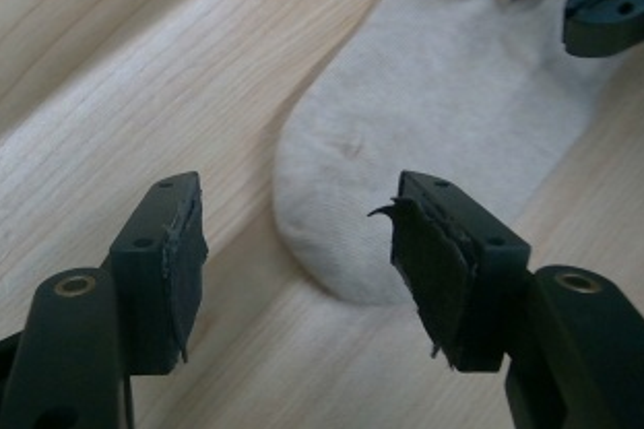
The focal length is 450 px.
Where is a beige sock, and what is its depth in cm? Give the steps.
Location: (453, 97)
Edges: (346, 45), (532, 193)
Apparent size = sqrt((532 - 346)^2 + (193 - 45)^2) = 238 px
Actual size ≈ 8.6 cm
Distance from the camera = focal length * actual size / apparent size = 450 * 8.6 / 238 = 16.3 cm
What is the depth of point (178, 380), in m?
0.129
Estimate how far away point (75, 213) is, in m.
0.129
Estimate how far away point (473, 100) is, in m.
0.162
